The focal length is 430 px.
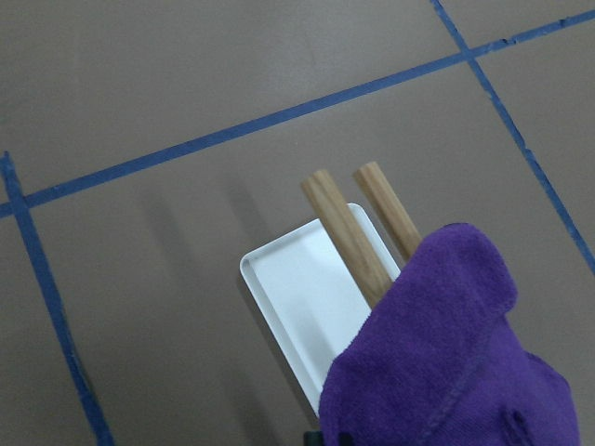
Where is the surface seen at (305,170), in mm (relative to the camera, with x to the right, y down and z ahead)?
(6, -44, 349)

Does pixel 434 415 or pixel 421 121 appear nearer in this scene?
pixel 434 415

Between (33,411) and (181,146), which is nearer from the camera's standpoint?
(33,411)

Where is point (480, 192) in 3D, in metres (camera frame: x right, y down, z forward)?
(0.157, -0.028, 0.372)

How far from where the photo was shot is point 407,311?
0.549ft

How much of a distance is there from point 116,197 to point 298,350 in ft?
0.567

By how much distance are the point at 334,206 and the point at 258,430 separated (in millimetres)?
178

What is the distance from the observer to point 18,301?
28.6 cm

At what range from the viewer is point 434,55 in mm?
403

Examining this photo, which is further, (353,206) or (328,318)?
(353,206)

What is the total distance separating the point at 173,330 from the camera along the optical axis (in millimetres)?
299

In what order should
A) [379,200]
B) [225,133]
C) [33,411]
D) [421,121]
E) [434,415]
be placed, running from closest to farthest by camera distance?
[434,415] → [379,200] → [33,411] → [225,133] → [421,121]

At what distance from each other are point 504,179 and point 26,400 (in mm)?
399

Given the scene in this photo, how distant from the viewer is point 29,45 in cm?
33.5

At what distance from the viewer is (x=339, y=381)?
0.165 metres

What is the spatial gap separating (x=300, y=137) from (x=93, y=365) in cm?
22.6

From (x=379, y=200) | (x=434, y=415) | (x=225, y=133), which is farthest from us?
(x=225, y=133)

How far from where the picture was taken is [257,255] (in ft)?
1.057

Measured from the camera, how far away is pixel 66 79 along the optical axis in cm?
33.3

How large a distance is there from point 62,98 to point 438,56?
1.067 ft

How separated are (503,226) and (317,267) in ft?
0.549

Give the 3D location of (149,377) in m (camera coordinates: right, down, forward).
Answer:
(-0.099, 0.102, 0.288)

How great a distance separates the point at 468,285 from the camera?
170 mm
